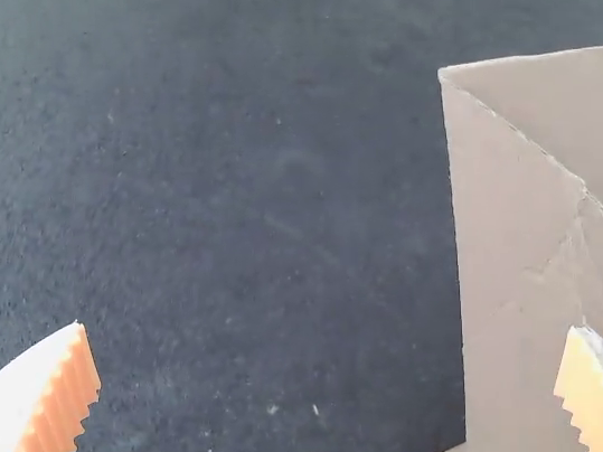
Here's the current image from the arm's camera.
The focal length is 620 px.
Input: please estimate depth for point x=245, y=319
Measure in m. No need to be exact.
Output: It's 0.29m away.
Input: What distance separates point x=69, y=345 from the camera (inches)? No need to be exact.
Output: The camera is 5in from point x=69, y=345.
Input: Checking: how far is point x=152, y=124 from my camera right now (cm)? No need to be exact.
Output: The camera is 34cm from point x=152, y=124.
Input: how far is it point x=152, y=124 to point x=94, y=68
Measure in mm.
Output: approx 62mm
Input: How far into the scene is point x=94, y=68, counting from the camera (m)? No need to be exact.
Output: Looks like 0.35m.
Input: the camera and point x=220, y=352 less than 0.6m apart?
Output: yes
